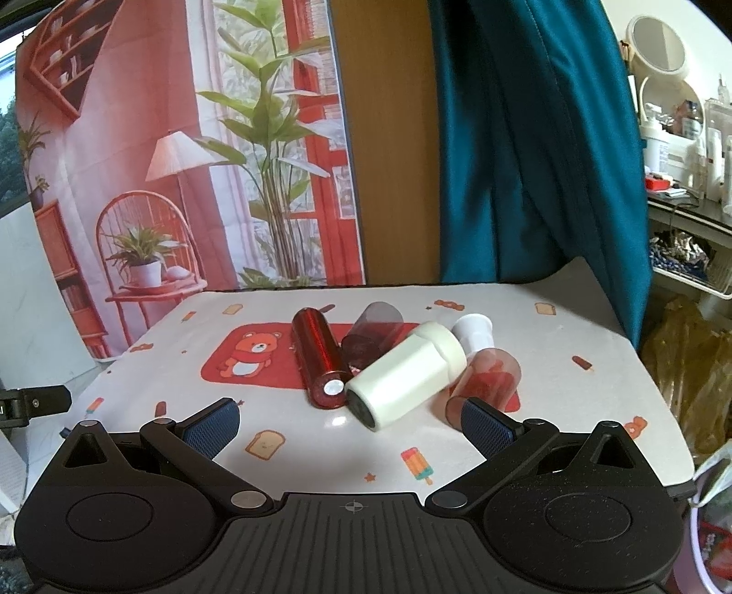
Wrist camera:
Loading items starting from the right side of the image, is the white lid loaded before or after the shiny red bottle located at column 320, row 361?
before
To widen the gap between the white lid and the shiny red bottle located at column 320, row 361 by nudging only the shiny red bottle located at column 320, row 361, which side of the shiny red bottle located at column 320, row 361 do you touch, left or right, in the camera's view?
right
